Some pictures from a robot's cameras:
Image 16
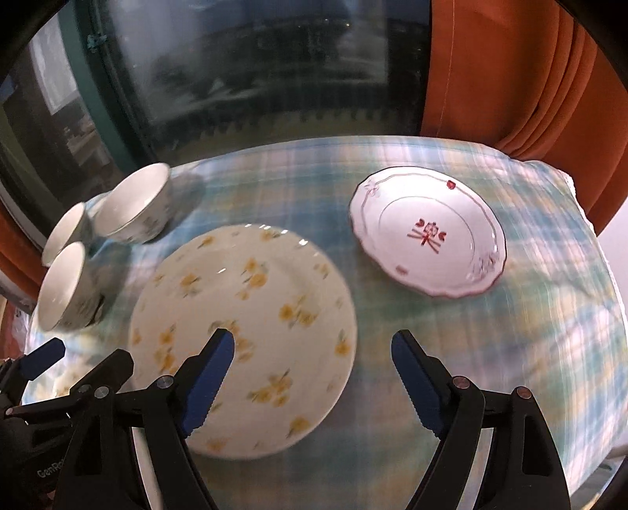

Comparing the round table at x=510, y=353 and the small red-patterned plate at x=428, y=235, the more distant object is the small red-patterned plate.
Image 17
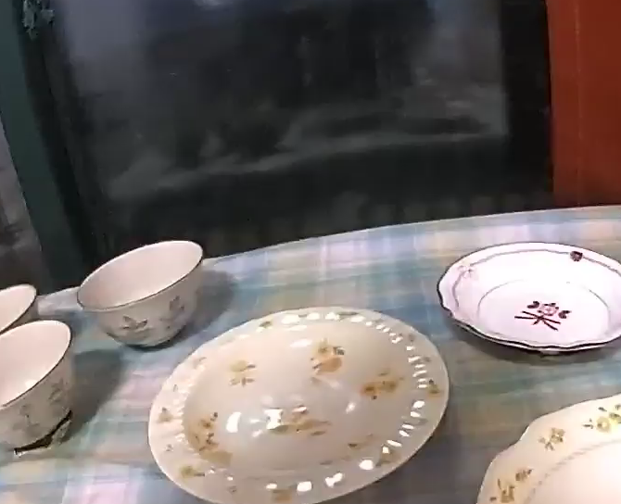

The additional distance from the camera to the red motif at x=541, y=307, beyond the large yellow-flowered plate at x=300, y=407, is 6.2 centimetres.
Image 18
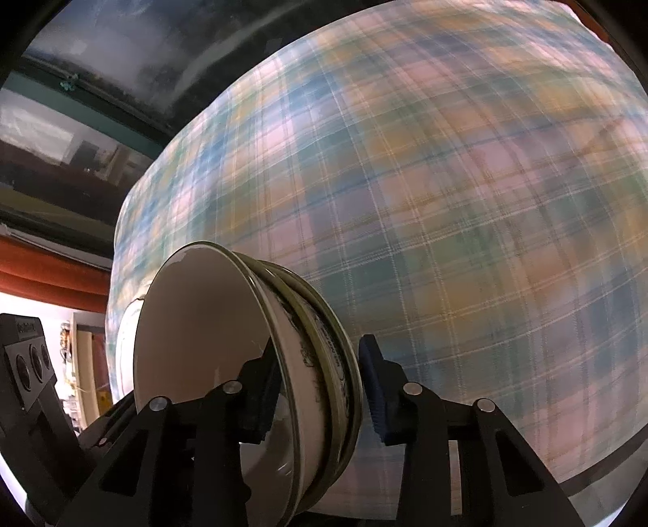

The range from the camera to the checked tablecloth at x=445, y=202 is 14.4 centimetres.
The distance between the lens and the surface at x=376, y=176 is 17.1 centimetres.
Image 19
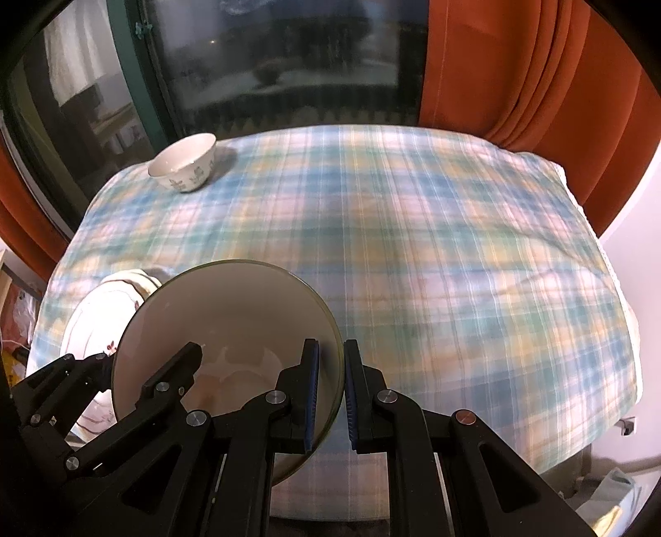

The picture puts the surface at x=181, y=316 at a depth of 13.7 centimetres.
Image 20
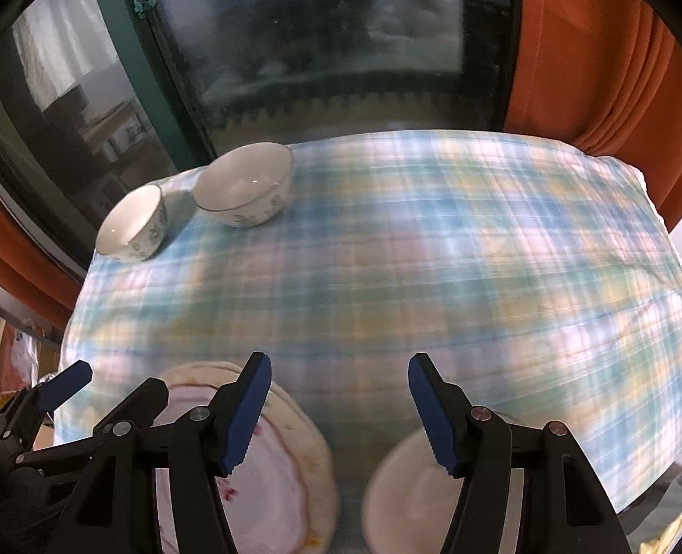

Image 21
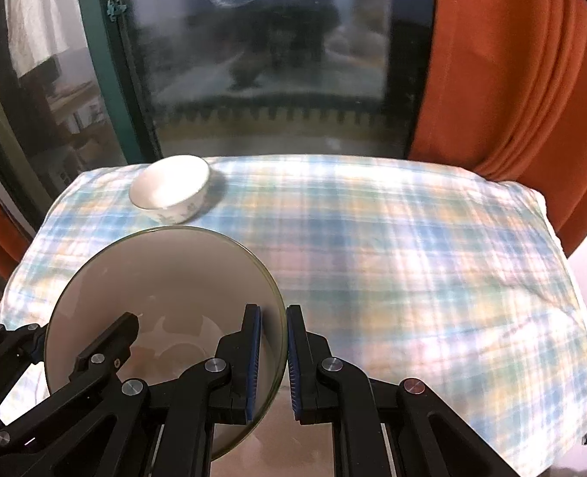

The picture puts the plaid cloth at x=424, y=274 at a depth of 34.1 centimetres.
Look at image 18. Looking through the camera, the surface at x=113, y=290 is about 41.2 centimetres away.
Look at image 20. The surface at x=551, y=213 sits 30.7 centimetres from the camera.
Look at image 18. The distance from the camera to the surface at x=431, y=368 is 13.0 centimetres.
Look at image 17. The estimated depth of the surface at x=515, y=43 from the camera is 71.6 centimetres.
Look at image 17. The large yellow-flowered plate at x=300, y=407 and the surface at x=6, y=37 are 66.3 centimetres apart.
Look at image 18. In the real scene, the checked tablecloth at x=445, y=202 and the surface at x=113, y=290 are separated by 61.1 centimetres, point to point.
